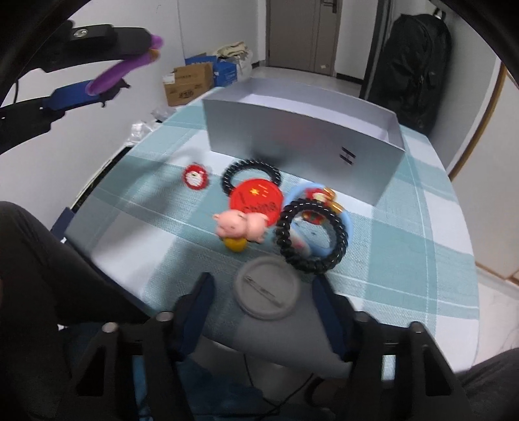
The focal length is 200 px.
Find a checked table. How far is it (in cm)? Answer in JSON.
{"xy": [405, 245], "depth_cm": 13.8}
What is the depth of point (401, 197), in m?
0.170
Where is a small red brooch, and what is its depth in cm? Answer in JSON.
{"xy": [195, 176], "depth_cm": 16.2}
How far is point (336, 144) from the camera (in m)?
0.137
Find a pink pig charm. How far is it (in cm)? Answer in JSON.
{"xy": [240, 223], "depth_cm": 12.4}
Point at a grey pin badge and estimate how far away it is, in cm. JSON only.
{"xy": [266, 291], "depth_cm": 12.0}
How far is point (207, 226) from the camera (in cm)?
14.8
